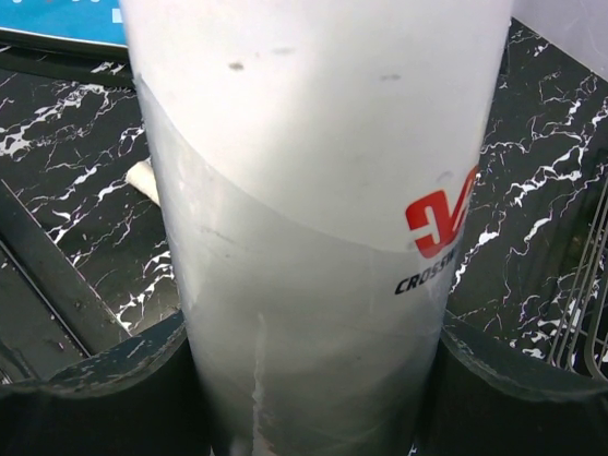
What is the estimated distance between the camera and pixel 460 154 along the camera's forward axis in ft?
0.20

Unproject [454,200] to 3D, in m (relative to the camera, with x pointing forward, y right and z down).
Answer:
(0.065, 0.023, -0.004)

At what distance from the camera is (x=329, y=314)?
66 millimetres

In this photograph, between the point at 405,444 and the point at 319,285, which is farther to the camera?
the point at 405,444

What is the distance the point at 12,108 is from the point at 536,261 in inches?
25.66

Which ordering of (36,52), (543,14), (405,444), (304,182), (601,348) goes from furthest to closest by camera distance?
(543,14)
(36,52)
(601,348)
(405,444)
(304,182)

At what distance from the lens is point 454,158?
60 mm

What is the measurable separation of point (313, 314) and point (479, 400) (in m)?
0.04

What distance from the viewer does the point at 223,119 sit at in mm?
53

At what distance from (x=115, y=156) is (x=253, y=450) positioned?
0.49 m

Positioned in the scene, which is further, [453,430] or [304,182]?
[453,430]

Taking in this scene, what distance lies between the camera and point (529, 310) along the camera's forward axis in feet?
1.49

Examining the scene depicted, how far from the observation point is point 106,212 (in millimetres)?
481

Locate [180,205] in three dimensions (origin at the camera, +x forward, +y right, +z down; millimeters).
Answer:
(65, -18, -3)

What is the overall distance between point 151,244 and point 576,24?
2.126 ft

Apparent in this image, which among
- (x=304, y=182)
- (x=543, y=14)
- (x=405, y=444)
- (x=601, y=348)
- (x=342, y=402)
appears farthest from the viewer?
(x=543, y=14)

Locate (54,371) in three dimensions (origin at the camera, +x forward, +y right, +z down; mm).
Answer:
(408, -237, 136)

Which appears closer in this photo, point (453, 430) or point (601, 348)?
point (453, 430)

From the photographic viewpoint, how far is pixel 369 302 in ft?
0.22

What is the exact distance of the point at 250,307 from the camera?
0.07m

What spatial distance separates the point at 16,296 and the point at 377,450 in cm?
46.2

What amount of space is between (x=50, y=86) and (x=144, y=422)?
594 millimetres

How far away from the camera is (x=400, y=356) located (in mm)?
76
